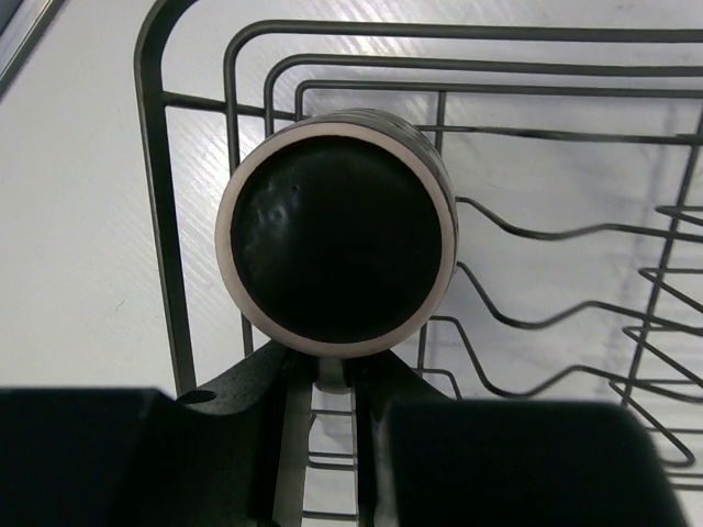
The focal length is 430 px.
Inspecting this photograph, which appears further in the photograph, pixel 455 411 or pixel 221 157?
pixel 221 157

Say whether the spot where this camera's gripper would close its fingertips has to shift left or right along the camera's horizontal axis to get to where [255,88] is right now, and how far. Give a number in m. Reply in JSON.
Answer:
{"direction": "left", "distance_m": 0.039}

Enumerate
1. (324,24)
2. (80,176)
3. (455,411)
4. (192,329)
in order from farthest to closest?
(192,329) > (80,176) > (324,24) > (455,411)

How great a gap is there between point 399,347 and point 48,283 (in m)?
0.21

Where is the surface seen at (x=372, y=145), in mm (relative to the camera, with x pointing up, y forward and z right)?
(24, 85, 5)

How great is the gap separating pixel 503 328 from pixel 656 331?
0.08 metres

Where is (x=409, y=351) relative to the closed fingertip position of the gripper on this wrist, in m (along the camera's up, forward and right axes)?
(-0.030, 0.092, 0.039)

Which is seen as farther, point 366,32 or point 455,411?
point 366,32

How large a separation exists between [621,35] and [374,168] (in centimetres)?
10.4

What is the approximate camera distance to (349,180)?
0.283 ft

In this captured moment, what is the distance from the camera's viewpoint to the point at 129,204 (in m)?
0.23

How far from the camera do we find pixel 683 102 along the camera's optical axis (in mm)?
192

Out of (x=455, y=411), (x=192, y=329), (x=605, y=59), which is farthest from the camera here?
(x=192, y=329)

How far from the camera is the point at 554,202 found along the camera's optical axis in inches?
8.30

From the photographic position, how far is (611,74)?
186mm

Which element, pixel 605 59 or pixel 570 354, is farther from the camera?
pixel 570 354

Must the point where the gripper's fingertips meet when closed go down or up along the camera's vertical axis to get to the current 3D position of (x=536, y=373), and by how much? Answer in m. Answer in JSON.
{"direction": "down", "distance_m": 0.044}

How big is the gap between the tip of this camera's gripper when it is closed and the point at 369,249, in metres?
0.06

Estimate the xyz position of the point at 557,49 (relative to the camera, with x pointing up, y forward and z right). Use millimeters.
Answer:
(95, 187, 91)

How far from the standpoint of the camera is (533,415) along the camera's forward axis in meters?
0.03

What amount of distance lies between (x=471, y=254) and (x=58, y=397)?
0.682 ft

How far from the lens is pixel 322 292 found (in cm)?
9.2

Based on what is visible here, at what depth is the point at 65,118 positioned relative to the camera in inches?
8.43

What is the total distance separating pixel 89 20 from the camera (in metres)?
0.20

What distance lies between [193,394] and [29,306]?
0.797 ft

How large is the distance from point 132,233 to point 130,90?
7.3cm

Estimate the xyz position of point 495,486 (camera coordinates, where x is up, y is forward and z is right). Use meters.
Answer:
(-0.015, 0.029, 0.010)
